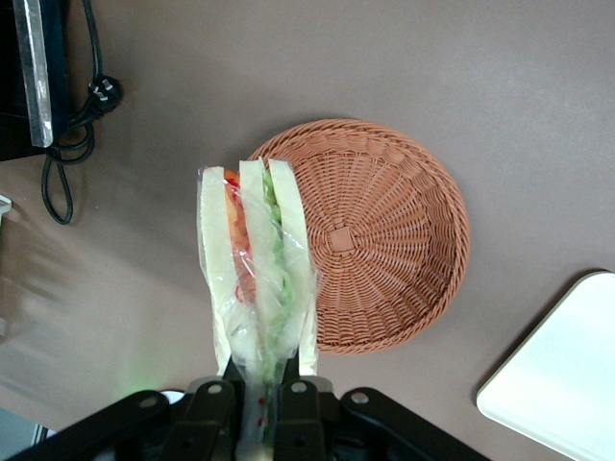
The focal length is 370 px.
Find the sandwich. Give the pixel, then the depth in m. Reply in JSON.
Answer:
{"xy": [257, 269], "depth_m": 0.145}

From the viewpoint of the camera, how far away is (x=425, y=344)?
52.8 centimetres

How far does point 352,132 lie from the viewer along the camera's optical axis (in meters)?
0.39

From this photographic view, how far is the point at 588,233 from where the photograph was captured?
44.1cm

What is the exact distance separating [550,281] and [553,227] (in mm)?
74

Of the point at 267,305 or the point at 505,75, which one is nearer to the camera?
the point at 267,305

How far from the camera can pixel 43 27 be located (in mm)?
374

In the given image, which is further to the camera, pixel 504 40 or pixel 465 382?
pixel 465 382

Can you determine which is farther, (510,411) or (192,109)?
(510,411)

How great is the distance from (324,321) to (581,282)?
1.061ft

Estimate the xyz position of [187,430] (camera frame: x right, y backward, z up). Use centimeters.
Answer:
(-2.9, -8.9, -4.7)

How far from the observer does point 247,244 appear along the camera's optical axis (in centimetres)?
14.9

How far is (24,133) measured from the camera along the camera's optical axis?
448 millimetres

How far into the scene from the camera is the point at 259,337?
5.27 inches

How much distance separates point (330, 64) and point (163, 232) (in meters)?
0.32

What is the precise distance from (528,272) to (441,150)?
194 millimetres

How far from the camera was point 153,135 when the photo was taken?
0.48 meters

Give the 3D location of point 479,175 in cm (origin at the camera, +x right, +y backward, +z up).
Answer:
(20.0, -43.6, 7.1)
